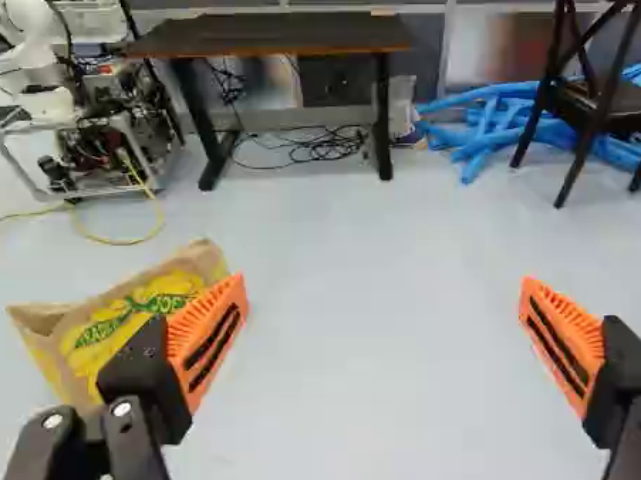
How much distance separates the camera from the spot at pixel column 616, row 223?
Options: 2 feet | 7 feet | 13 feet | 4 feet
4 feet
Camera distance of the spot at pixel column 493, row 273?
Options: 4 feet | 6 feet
4 feet
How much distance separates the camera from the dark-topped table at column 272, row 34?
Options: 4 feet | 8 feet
4 feet
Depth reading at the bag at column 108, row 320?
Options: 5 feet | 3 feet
3 feet
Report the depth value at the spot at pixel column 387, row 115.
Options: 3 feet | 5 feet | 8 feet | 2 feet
5 feet
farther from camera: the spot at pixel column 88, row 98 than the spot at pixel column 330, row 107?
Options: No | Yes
No
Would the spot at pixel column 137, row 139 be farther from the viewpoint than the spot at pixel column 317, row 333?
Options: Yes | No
Yes
